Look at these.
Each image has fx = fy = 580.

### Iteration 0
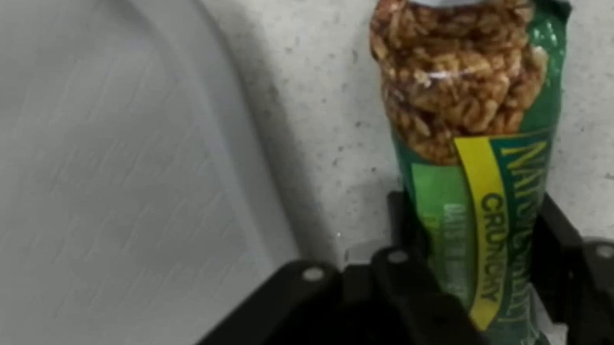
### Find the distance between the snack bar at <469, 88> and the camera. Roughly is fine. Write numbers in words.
twelve centimetres

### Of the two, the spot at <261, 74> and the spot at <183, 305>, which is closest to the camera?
the spot at <261, 74>


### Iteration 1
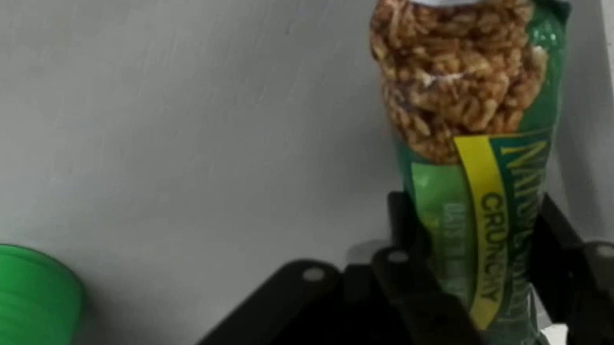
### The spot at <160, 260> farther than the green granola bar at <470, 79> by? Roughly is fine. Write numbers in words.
fifteen centimetres

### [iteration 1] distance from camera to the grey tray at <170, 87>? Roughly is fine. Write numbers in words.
twenty-one centimetres


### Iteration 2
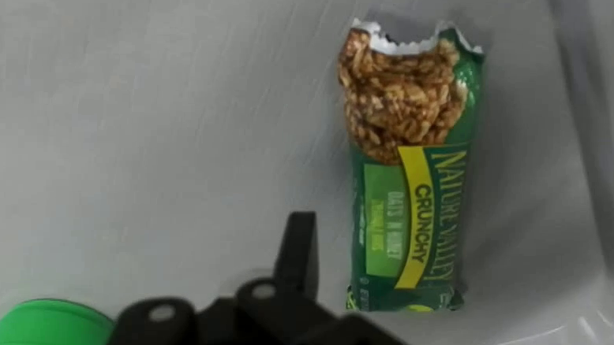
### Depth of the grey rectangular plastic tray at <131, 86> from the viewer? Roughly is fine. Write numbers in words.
twenty centimetres

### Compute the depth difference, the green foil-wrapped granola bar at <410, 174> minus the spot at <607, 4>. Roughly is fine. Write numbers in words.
three centimetres

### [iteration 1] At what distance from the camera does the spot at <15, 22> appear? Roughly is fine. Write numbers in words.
twenty centimetres

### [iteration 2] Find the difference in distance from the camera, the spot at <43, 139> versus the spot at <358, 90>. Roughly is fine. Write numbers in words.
four centimetres


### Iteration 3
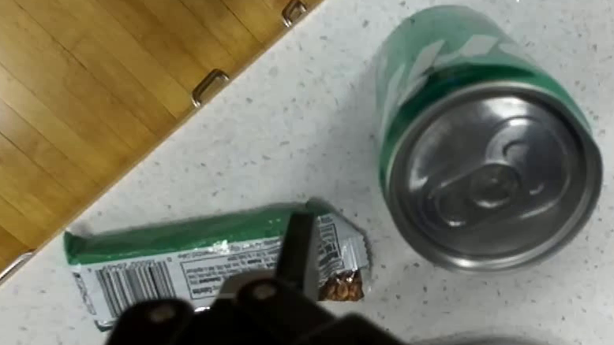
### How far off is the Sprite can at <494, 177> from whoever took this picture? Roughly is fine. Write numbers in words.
fourteen centimetres

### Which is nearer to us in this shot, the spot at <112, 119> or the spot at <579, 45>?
the spot at <579, 45>

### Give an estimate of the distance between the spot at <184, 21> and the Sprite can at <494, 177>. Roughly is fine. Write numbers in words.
one hundred four centimetres

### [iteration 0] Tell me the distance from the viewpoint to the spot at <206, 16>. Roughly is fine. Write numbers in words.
thirteen centimetres

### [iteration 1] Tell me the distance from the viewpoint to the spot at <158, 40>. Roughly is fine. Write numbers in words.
twenty centimetres

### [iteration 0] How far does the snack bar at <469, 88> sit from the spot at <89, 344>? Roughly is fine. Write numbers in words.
seventeen centimetres

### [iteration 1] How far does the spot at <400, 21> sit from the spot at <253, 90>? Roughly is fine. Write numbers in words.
ten centimetres

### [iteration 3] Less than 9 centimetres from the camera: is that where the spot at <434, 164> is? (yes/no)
no

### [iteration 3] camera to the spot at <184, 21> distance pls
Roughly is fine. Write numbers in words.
one hundred ten centimetres

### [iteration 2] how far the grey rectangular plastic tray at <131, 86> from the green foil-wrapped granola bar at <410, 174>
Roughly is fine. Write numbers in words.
ten centimetres

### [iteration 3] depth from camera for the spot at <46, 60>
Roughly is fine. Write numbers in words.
one hundred sixteen centimetres

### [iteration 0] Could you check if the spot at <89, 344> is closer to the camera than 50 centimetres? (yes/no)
yes

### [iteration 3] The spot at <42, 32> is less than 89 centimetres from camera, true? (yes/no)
no

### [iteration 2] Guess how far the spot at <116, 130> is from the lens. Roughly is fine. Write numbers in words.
twenty-one centimetres

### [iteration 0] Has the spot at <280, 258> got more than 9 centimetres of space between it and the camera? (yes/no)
yes

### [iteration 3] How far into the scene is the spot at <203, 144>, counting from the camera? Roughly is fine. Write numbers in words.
twenty-six centimetres

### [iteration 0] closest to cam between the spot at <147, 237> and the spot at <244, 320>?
the spot at <244, 320>

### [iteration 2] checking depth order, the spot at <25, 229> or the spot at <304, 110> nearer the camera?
the spot at <304, 110>

